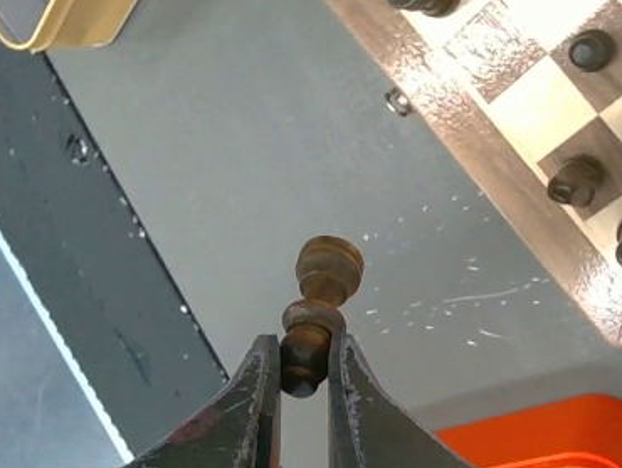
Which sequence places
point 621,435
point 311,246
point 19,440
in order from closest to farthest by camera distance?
point 311,246 → point 621,435 → point 19,440

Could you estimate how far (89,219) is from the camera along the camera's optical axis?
1.408ft

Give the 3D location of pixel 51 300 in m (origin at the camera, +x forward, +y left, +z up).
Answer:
(0.466, 0.183, -0.047)

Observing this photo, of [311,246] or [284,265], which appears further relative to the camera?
[284,265]

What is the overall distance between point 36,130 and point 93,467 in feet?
0.83

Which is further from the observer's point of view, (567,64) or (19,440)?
(19,440)

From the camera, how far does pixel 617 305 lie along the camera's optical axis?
0.876 feet

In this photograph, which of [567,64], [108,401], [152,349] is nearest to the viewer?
[567,64]

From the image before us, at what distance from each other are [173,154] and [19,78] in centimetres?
12.4

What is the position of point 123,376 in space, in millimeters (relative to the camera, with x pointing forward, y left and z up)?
(453, 129, -98)

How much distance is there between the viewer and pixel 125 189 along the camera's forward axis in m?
0.41

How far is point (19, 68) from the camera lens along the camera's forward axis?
16.61 inches

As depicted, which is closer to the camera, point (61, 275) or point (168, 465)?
point (168, 465)

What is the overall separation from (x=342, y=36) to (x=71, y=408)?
13.47 inches

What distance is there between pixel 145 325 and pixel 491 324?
22.6cm

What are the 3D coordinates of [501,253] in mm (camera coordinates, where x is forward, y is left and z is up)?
(310, -90, -9)

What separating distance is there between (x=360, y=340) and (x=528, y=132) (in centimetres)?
15.1

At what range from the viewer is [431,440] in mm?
89

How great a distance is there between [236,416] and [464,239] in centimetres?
23.8

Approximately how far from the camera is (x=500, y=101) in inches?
10.55

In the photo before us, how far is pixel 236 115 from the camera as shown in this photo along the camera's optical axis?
359mm

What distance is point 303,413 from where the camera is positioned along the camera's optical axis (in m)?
0.39

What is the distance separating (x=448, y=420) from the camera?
0.35 meters
